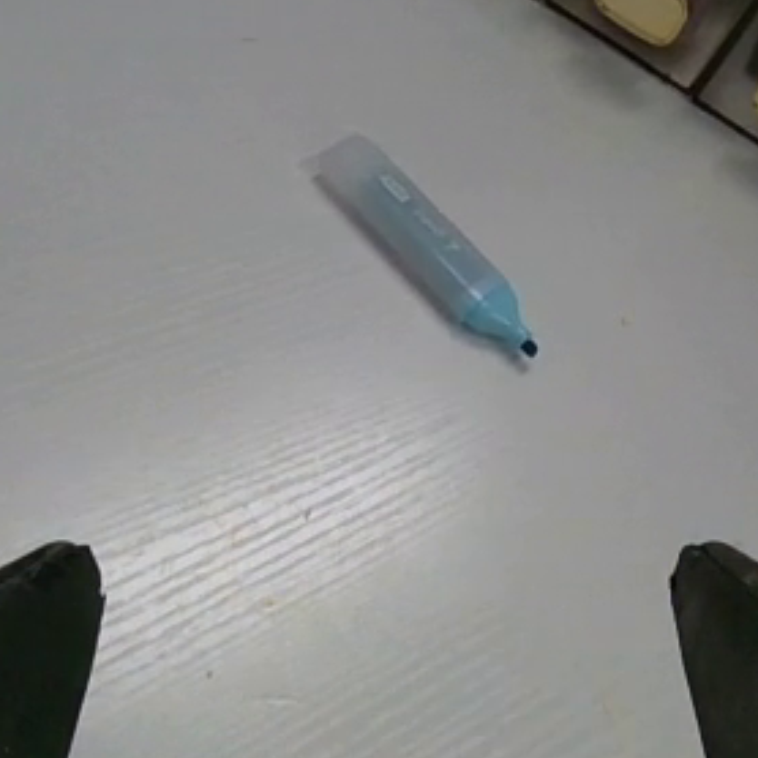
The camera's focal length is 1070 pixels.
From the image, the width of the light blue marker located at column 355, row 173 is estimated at 0.9 inches.
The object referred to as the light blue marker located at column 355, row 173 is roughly 4.1 inches long.
